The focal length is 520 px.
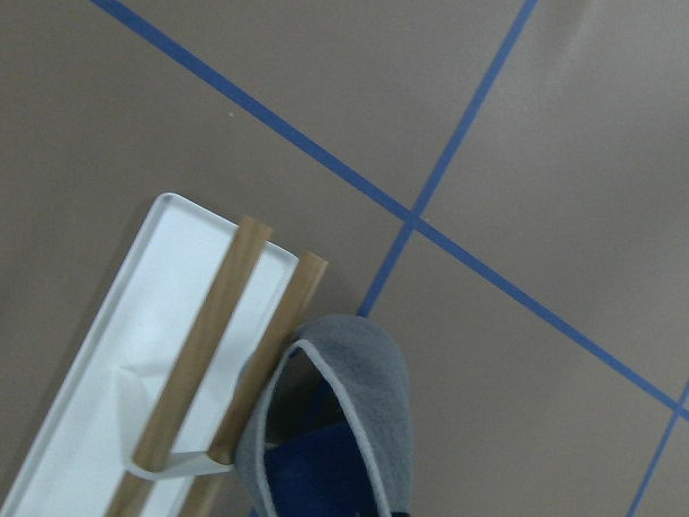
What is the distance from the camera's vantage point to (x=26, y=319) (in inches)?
12.64

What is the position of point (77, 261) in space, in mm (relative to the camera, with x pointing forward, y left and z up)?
(329, 168, -2)

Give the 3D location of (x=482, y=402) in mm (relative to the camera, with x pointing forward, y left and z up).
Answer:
(467, -123, -129)

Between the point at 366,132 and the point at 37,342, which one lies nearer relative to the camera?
the point at 37,342

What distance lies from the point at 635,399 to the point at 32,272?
22.12 inches

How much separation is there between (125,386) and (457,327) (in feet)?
0.864

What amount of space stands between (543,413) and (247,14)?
1.403ft

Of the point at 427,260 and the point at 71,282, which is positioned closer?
the point at 71,282

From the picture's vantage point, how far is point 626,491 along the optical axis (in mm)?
554

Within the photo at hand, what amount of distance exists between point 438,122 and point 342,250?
0.130m

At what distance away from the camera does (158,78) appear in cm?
33.6

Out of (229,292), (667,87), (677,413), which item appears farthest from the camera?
(677,413)

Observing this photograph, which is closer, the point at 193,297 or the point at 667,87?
the point at 193,297

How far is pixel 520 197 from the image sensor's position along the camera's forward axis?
0.459m

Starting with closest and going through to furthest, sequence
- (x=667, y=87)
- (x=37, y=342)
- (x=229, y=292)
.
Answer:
(x=229, y=292) < (x=37, y=342) < (x=667, y=87)

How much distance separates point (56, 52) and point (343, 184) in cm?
20.1

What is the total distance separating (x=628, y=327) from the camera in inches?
20.84

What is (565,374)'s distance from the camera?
1.648 feet

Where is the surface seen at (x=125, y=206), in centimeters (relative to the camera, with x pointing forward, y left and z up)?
(33.6, 14.0, 3.3)

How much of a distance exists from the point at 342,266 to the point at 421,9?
0.677ft

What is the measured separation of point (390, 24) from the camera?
39.4 cm

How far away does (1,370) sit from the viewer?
319mm

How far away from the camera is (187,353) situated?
0.251 metres
